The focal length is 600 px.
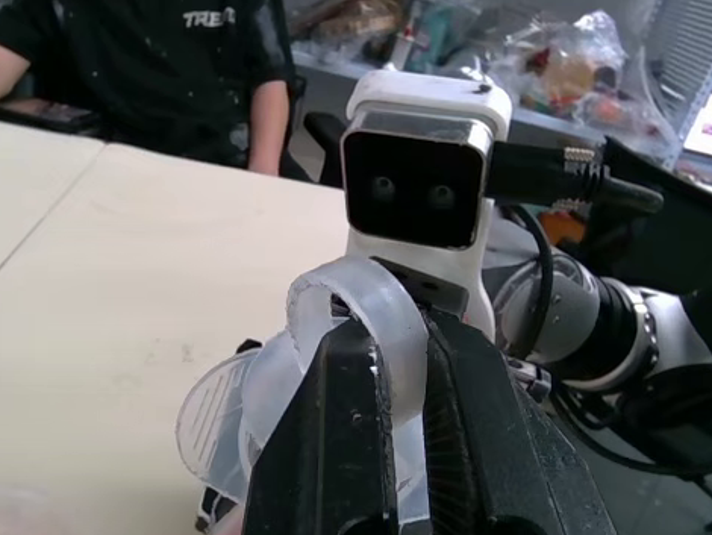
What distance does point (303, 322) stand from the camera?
0.114 meters

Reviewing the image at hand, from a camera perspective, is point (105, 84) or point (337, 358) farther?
point (105, 84)

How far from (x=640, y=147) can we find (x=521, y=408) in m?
1.642

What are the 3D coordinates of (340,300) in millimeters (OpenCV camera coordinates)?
(-3, 6, 102)

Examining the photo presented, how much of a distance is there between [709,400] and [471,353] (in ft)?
1.028

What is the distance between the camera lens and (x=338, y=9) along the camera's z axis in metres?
1.435

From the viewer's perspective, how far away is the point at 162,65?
38.73 inches

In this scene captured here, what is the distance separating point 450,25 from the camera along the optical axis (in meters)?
1.454

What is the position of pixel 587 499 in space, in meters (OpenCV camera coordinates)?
(0.024, 0.024, 0.062)

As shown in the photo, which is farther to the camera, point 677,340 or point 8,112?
point 8,112

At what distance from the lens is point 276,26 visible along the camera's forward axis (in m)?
1.037

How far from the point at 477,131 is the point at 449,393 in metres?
0.105

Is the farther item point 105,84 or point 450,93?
point 105,84

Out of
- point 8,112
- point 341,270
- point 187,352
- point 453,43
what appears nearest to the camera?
point 341,270

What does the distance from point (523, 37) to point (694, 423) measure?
1.273 m

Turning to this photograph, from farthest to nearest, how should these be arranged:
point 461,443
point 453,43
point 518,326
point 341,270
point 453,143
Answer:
point 453,43
point 518,326
point 453,143
point 341,270
point 461,443

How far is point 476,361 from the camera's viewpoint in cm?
8.0

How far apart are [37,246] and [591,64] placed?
135.1 centimetres

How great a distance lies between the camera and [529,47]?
56.44 inches

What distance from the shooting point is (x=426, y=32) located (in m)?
1.457

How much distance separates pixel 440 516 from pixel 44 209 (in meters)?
0.536

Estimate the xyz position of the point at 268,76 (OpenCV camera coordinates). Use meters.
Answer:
(-0.152, -0.332, 1.045)

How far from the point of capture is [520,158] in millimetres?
164
